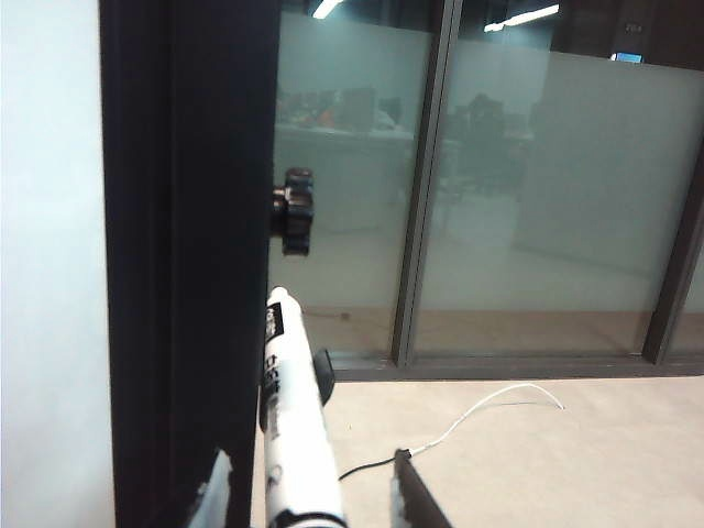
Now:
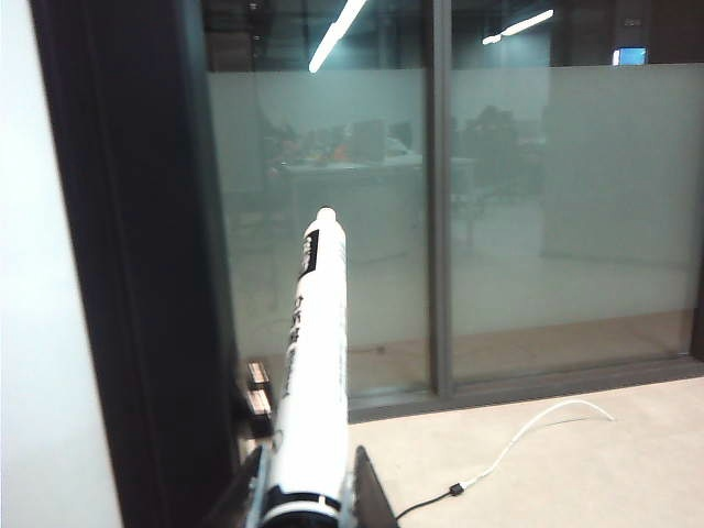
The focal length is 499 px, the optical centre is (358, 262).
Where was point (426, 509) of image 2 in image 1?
[372, 471]
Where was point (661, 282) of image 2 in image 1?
[626, 281]
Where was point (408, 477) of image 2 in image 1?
[359, 440]
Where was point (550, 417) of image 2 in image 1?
[502, 398]
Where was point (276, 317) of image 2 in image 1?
hidden
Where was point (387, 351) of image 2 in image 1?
[352, 318]
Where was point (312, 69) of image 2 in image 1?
[315, 18]
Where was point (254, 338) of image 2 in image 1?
hidden
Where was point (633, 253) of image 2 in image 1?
[603, 250]
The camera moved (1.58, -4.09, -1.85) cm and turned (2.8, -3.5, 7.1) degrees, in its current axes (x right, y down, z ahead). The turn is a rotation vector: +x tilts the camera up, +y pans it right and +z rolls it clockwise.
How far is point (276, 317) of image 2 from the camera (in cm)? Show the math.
Same point in image 1: hidden, so can't triangulate
Depth by eye ≈ 161.7 cm
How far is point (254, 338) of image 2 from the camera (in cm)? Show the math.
Same point in image 1: hidden, so can't triangulate
Depth by eye ≈ 162.4 cm
